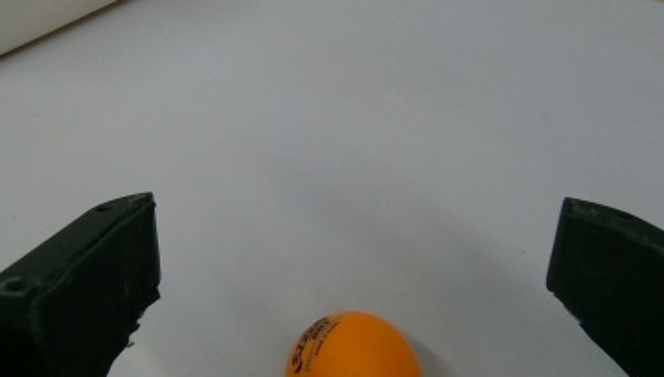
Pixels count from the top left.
### Distance of the surface at <458, 186> from the lens?
Options: 5.3 cm | 9.9 cm | 2.8 cm | 18.4 cm
18.4 cm

### How far is the surface at <57, 210> from me, looking through this camera?
Options: 37.1 cm | 26.0 cm | 18.2 cm
18.2 cm

### How far is the surface at <554, 85> from me, looking through this camera?
Options: 33.0 cm | 22.3 cm | 15.1 cm
22.3 cm

### Depth of the surface at <344, 306> from the viewer?
Options: 66.5 cm | 15.2 cm | 31.8 cm | 139.3 cm
15.2 cm

